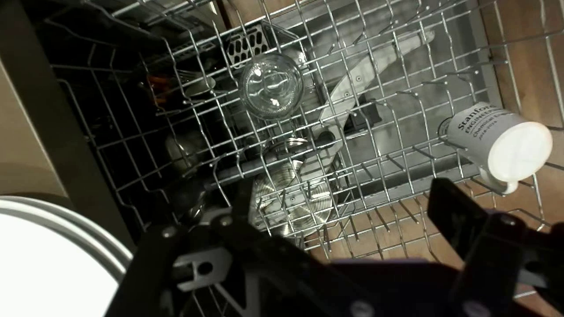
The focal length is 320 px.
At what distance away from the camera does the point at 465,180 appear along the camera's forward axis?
21.33 inches

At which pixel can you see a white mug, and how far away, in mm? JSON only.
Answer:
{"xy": [489, 132], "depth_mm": 417}

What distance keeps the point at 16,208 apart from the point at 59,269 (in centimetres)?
4.5

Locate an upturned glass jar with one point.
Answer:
(272,86)

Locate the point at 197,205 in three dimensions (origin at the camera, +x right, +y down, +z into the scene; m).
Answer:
(-0.142, 0.076, 0.529)

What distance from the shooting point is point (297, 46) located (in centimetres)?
53.0

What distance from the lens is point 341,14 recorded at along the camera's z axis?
0.516 meters

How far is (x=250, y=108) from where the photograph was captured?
0.369 m

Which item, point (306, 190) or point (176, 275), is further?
point (306, 190)

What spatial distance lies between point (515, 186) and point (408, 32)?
27.2 centimetres

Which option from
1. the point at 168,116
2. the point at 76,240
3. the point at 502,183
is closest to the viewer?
the point at 76,240

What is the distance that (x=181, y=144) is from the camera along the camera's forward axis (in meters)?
0.559

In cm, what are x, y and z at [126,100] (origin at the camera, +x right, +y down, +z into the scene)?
(-23.8, -8.8, 48.8)

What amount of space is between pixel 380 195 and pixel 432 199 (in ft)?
1.431

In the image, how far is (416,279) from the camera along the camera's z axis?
89mm

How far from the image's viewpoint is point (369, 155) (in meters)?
0.553

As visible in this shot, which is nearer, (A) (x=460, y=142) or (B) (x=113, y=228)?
(B) (x=113, y=228)

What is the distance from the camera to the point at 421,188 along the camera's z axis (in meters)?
0.565

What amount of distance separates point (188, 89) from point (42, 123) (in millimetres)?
341
